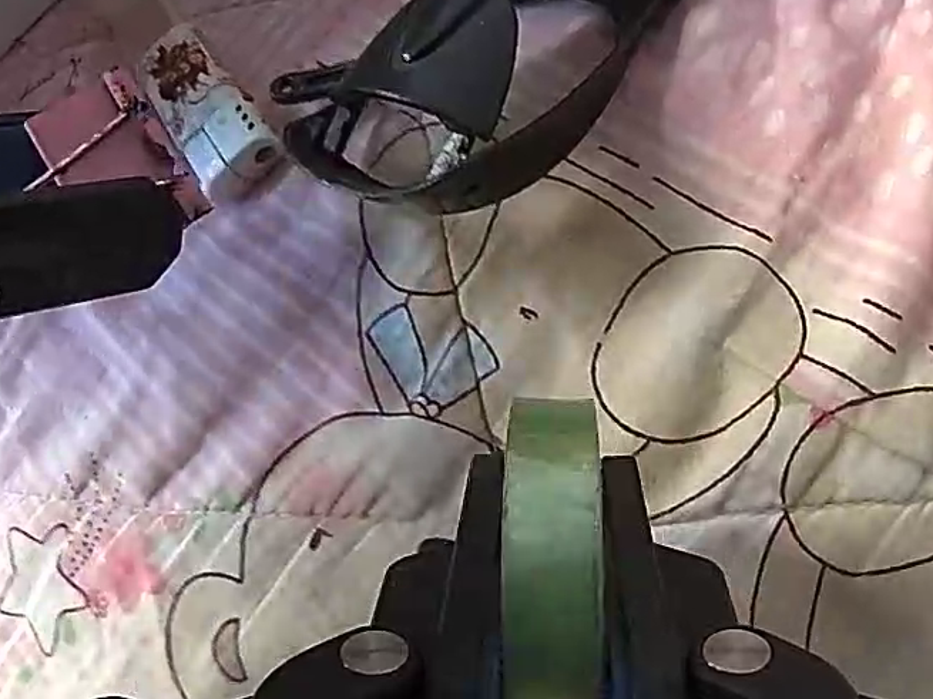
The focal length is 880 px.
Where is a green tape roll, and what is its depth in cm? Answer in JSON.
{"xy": [551, 571], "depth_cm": 9.2}
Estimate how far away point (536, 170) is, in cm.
15.8
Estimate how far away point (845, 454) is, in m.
0.128
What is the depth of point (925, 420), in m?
0.127
